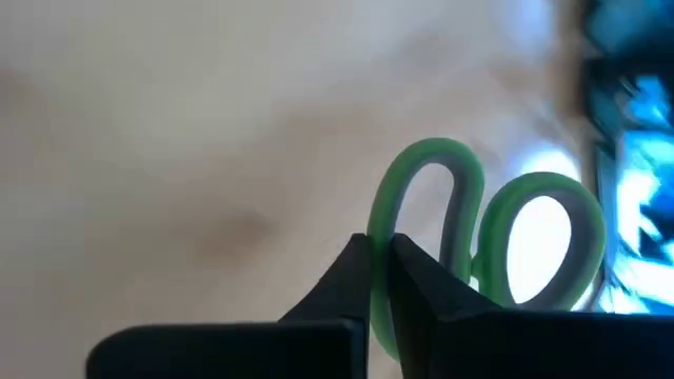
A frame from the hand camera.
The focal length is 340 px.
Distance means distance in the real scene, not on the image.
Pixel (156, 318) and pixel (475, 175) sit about 6 inches from each other.
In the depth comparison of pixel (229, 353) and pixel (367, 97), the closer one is pixel (229, 353).
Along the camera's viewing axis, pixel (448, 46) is 10 inches out.
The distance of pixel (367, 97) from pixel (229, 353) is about 7 inches.
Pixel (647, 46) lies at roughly 15 inches from the camera.
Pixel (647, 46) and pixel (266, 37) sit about 17 inches from each other.
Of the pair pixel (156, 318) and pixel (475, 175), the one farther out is pixel (156, 318).
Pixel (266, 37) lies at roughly 6 inches from the camera.
